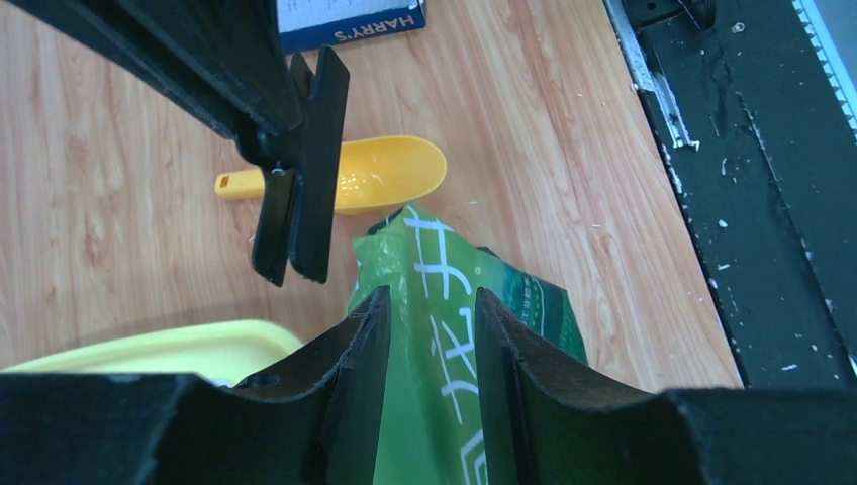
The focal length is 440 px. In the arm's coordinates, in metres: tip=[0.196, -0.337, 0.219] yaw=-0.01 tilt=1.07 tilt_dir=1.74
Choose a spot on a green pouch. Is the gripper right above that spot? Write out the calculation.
Green pouch: at (417, 258)
Spot straight below the gripper: (463, 301)
Error right in the picture ≈ -0.014 m
Error up in the picture ≈ 0.017 m
Picture right, in the arm's axes = (cos(yaw), sin(yaw)) = (cos(-0.01), sin(-0.01)) = (1.000, -0.010)
Picture up, in the arm's axes = (-sin(yaw), cos(yaw)) = (0.010, 1.000)
Move = error right × picture right + error up × picture up = -0.014 × (1.000, -0.010) + 0.017 × (0.010, 1.000) = (-0.014, 0.017) m
Goal = tip + move = (0.196, -0.337) + (-0.014, 0.017) = (0.182, -0.320) m
Distance to move = √((-0.014)² + 0.017²) = 0.022 m
Lined up (within 0.02 m)? 0.022 ≥ 0.02, so no
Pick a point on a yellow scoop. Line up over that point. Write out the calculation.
Yellow scoop: at (391, 166)
Spot straight below the gripper: (463, 301)
Error right in the picture ≈ -0.090 m
Error up in the picture ≈ 0.111 m
Picture right, in the arm's axes = (cos(yaw), sin(yaw)) = (cos(-0.01), sin(-0.01)) = (1.000, -0.010)
Picture up, in the arm's axes = (-sin(yaw), cos(yaw)) = (0.010, 1.000)
Move = error right × picture right + error up × picture up = -0.090 × (1.000, -0.010) + 0.111 × (0.010, 1.000) = (-0.089, 0.112) m
Goal = tip + move = (0.196, -0.337) + (-0.089, 0.112) = (0.107, -0.225) m
Distance to move = √((-0.089)² + 0.112²) = 0.143 m
Lined up to begin with (within 0.02 m)? 0.143 ≥ 0.02, so no
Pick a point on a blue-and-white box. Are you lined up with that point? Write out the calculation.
Blue-and-white box: at (319, 22)
Spot straight below the gripper: (463, 301)
Error right in the picture ≈ -0.160 m
Error up in the picture ≈ 0.248 m
Picture right, in the arm's axes = (cos(yaw), sin(yaw)) = (cos(-0.01), sin(-0.01)) = (1.000, -0.010)
Picture up, in the arm's axes = (-sin(yaw), cos(yaw)) = (0.010, 1.000)
Move = error right × picture right + error up × picture up = -0.160 × (1.000, -0.010) + 0.248 × (0.010, 1.000) = (-0.158, 0.250) m
Goal = tip + move = (0.196, -0.337) + (-0.158, 0.250) = (0.038, -0.087) m
Distance to move = √((-0.158)² + 0.250²) = 0.296 m
Lined up (within 0.02 m)? 0.296 ≥ 0.02, so no
